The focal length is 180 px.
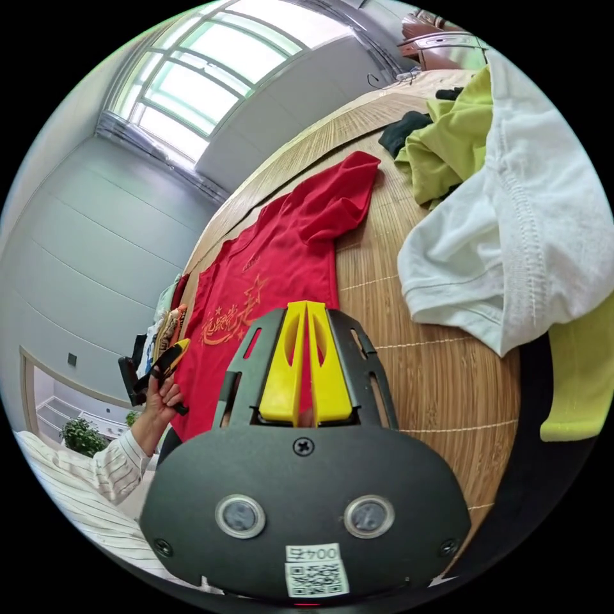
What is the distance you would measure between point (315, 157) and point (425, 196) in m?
0.473

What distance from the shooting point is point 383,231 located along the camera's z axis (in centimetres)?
20.4

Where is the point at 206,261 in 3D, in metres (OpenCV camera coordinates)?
(-0.527, -0.255, 0.819)

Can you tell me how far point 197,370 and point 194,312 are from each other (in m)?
0.267

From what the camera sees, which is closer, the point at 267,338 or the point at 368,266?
the point at 267,338

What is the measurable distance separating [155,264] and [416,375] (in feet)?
8.236

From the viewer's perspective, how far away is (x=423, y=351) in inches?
5.13

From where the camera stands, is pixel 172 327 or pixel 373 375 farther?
pixel 172 327

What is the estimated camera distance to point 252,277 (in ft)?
1.249

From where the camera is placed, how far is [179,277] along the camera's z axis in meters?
1.041

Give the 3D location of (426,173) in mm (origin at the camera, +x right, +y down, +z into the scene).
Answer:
(133, -154, 136)

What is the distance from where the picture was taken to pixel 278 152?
1.008 meters

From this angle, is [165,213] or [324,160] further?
[165,213]

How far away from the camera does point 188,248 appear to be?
6.582 feet

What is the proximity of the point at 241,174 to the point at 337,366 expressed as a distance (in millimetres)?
2847

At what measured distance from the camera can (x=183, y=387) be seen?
0.438 meters

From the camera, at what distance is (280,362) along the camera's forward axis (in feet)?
0.257

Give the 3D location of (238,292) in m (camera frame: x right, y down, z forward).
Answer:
(-0.164, -0.043, 0.398)

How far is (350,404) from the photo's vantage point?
0.203 feet

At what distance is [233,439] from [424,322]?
15.3 centimetres

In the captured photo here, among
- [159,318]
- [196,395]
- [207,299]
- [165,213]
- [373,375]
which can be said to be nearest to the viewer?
[373,375]

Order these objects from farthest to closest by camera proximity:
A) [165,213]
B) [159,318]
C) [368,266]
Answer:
1. [165,213]
2. [159,318]
3. [368,266]

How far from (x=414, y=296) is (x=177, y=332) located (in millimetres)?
907
